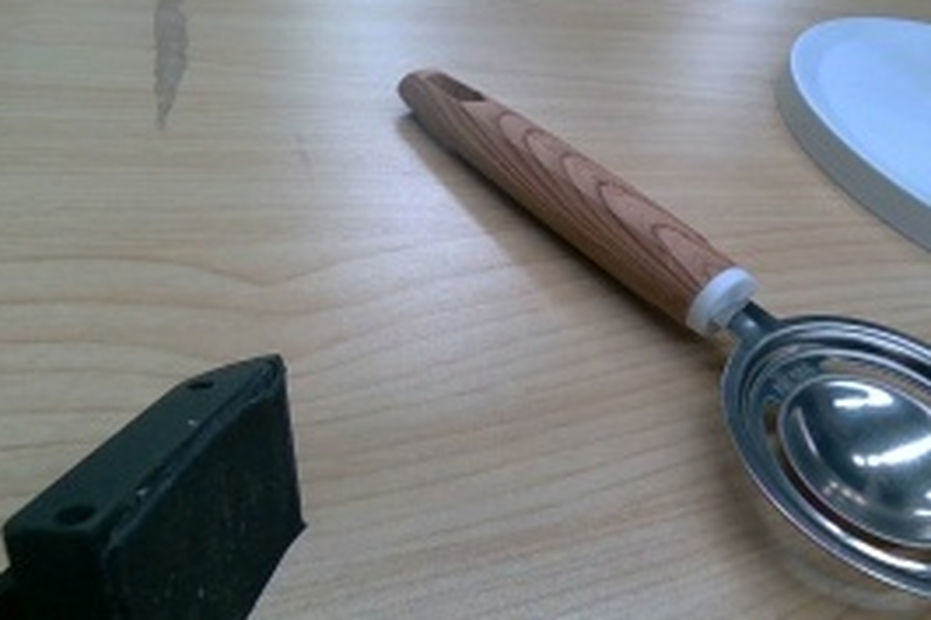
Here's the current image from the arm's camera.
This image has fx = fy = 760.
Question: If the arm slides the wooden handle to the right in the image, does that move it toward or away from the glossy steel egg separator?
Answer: toward

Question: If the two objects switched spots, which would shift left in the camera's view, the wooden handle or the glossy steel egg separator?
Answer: the glossy steel egg separator

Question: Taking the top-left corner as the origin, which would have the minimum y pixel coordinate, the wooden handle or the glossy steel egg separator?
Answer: the wooden handle

